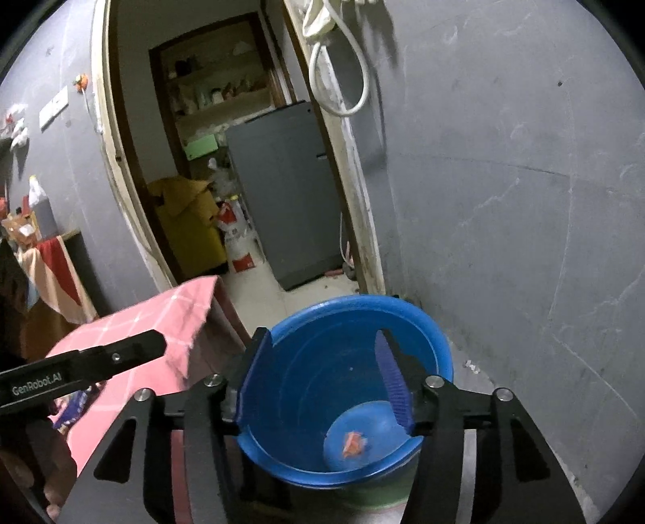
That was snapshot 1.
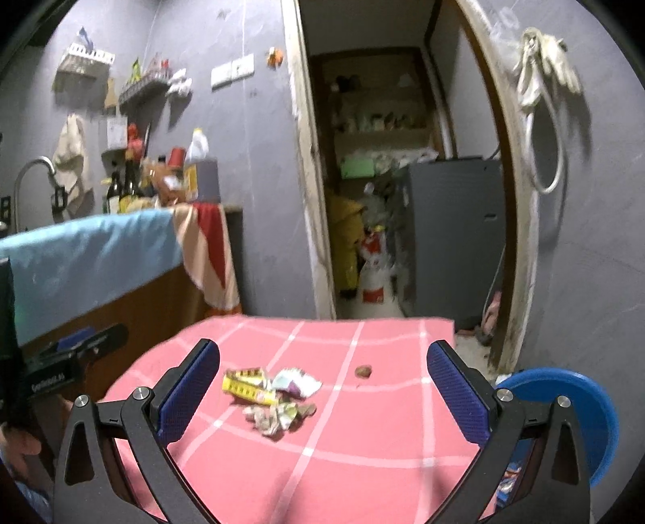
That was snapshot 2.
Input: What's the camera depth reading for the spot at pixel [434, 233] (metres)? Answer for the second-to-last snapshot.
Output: The spot at pixel [434, 233] is at a depth of 0.642 m.
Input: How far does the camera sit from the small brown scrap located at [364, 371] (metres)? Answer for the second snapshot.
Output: The estimated depth of the small brown scrap located at [364, 371] from the camera is 0.284 m.
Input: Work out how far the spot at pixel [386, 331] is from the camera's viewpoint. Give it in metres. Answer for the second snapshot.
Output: The camera is separated from the spot at pixel [386, 331] by 0.375 m.
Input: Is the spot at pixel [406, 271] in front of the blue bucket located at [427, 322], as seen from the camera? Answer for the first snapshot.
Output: Nope.
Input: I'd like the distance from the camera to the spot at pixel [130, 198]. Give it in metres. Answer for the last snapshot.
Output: The spot at pixel [130, 198] appears at a camera distance of 0.585 m.
